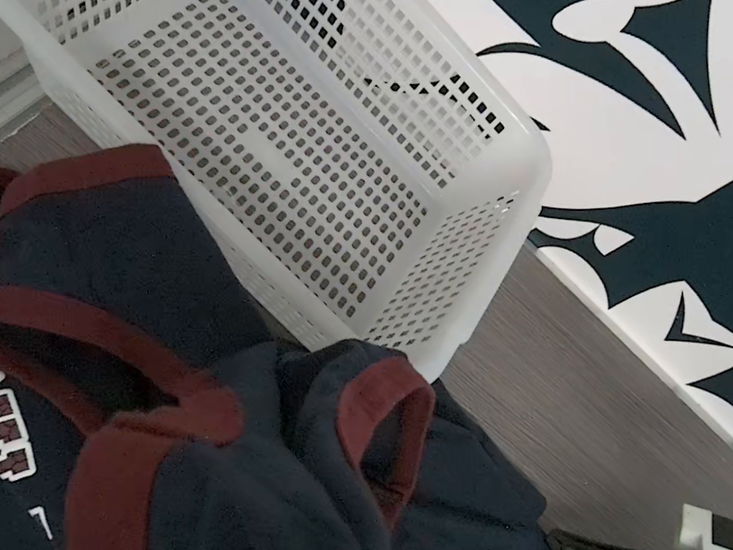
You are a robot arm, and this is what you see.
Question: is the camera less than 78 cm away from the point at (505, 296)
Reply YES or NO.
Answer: YES.

